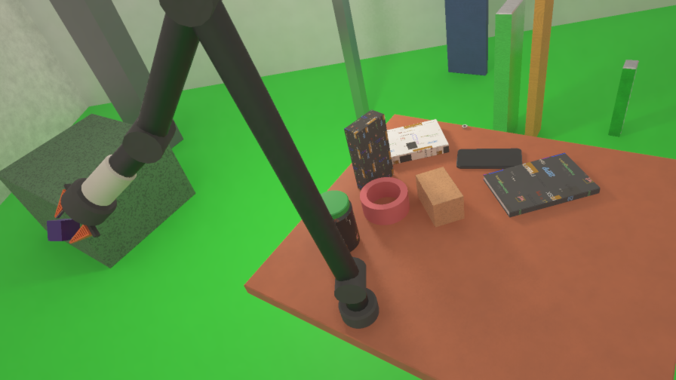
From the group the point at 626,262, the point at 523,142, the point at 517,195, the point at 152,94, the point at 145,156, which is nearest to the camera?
the point at 152,94

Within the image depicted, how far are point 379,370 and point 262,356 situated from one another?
0.458 m

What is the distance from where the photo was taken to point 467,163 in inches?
42.23

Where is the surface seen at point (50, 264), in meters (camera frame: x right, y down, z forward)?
(-1.532, 0.395, 2.385)

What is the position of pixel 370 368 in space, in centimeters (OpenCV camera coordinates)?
(11.6, 63.1, 158.5)

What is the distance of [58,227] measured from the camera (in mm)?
700

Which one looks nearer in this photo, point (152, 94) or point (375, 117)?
point (152, 94)

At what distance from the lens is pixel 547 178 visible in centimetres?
97.4

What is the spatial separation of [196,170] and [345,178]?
6.146 feet

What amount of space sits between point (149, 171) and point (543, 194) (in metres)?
1.962

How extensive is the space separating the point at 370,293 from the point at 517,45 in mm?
1707

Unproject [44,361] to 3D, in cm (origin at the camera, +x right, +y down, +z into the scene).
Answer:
(-125.0, 73.0, 190.6)

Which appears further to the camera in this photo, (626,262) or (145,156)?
(626,262)

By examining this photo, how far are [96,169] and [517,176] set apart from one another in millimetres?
827

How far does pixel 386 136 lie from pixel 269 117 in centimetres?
52.8

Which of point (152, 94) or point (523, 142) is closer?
point (152, 94)

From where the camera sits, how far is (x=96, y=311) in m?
2.060

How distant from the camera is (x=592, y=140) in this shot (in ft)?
7.344

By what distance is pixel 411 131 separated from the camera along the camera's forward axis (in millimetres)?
1190

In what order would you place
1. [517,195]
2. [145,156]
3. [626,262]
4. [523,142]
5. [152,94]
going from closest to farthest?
[152,94] → [145,156] → [626,262] → [517,195] → [523,142]

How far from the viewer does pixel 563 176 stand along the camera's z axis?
96.9 centimetres

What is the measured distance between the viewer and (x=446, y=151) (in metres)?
1.131

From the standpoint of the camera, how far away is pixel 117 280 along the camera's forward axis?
2188mm
